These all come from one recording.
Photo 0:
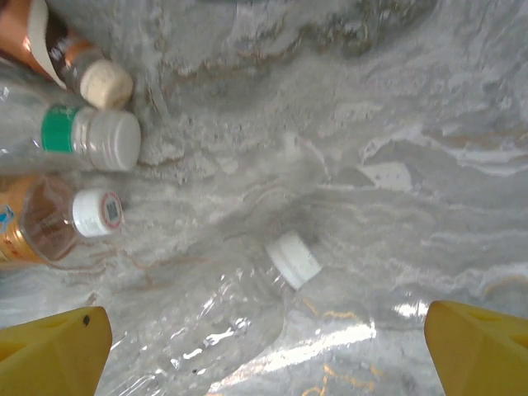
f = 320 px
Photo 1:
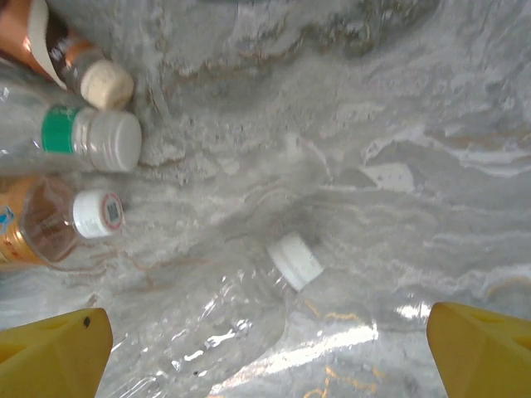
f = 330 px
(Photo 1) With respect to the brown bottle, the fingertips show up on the right side of the frame.
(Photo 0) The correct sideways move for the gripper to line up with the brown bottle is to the left.
